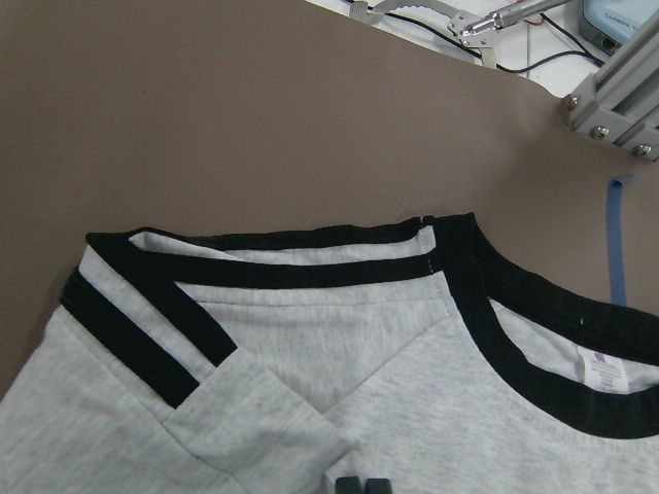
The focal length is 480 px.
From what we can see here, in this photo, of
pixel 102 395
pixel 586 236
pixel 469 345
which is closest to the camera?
pixel 102 395

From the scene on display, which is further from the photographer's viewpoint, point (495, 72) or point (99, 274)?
point (495, 72)

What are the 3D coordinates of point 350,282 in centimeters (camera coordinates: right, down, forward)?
(1.0, 1.5, 22.5)

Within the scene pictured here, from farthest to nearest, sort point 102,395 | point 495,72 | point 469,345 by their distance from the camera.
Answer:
point 495,72, point 469,345, point 102,395

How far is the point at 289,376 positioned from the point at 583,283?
0.564 ft

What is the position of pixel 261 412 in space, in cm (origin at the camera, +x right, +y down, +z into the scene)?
(-2.6, 6.1, 18.0)

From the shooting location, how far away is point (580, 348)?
0.793 feet

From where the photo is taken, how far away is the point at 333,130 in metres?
0.266

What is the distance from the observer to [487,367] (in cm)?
22.4

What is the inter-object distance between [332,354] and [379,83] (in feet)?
0.561

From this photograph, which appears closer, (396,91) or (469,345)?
(469,345)

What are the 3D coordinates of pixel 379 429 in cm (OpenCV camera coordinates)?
(2.1, 7.5, 19.9)

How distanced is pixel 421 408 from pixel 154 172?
163mm

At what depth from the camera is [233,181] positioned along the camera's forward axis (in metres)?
0.235

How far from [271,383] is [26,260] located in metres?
0.111

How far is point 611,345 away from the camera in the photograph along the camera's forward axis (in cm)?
24.7

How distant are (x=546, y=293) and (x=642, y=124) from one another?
0.452ft

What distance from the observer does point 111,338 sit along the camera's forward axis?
18.3 centimetres

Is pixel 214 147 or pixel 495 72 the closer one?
pixel 214 147

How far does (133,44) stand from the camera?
257 mm

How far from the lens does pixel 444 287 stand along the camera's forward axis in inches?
9.31

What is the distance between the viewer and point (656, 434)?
23.0cm

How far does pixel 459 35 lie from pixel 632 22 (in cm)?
24.5
